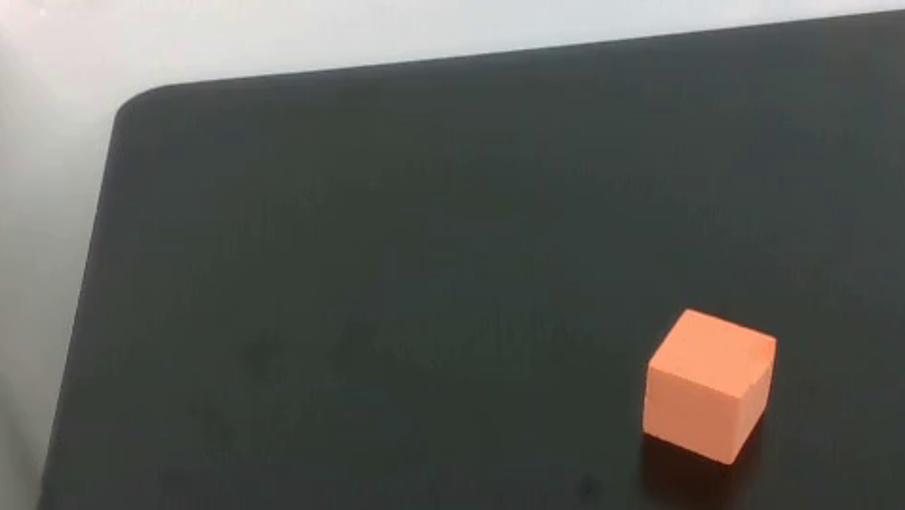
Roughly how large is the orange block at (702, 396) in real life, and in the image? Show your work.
True size ≈ 5.2 cm
Opposite edges: (684, 449), (729, 322)
Apparent size = sqrt((729 - 684)^2 + (449 - 322)^2) = 135 px
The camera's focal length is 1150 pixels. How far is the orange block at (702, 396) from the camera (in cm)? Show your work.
Distance = focal length * true size / apparent size = 1150 * 5.2 / 135 = 44.3 cm
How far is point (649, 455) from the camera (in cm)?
44.3
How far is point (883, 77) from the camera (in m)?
0.651
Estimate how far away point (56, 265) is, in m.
0.765
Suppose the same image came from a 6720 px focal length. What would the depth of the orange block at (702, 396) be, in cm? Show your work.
Distance = focal length * true size / apparent size = 6720 * 5.2 / 135 = 258.8 cm
